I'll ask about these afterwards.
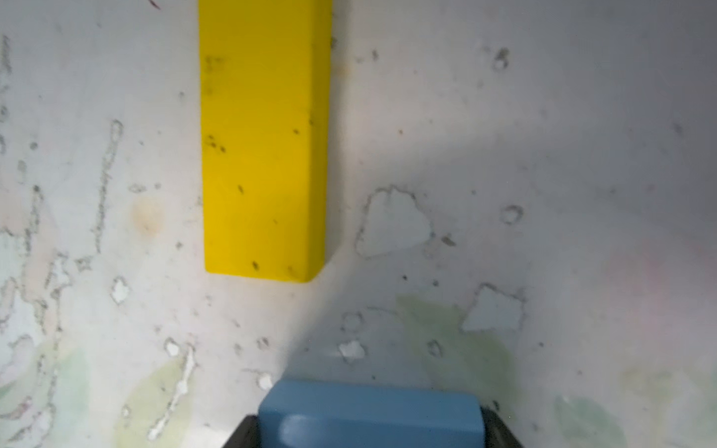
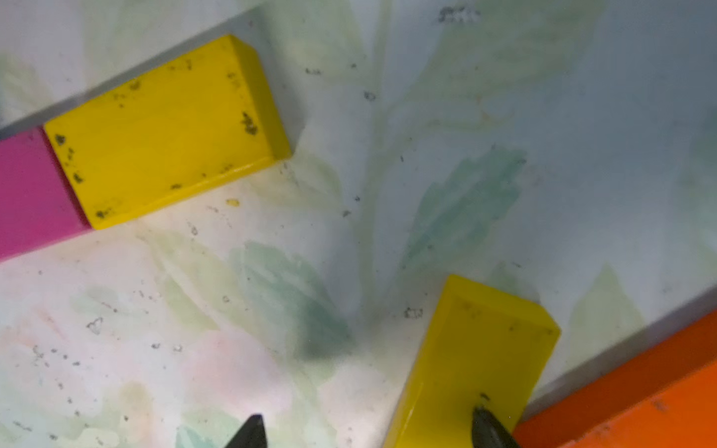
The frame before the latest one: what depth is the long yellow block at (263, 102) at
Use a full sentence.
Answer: The long yellow block at (263, 102) lies at roughly 79 mm from the camera.
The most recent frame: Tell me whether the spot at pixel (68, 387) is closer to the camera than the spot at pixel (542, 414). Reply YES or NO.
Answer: NO
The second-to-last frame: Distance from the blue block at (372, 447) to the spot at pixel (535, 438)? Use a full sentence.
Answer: The 3D distance between the spot at pixel (535, 438) and the blue block at (372, 447) comes to 46 mm.
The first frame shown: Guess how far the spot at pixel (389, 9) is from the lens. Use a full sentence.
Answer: Measured from the camera, the spot at pixel (389, 9) is 85 mm away.
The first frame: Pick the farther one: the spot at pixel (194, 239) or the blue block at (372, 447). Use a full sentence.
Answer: Between the spot at pixel (194, 239) and the blue block at (372, 447), the greater distance from the camera belongs to the spot at pixel (194, 239).
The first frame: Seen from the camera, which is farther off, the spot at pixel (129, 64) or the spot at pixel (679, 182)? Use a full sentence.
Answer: In terms of distance to the camera, between the spot at pixel (129, 64) and the spot at pixel (679, 182) the larger belongs to the spot at pixel (129, 64).
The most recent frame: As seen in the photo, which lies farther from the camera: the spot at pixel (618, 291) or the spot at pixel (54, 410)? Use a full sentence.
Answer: Of the spot at pixel (618, 291) and the spot at pixel (54, 410), the camera is farther from the spot at pixel (54, 410).
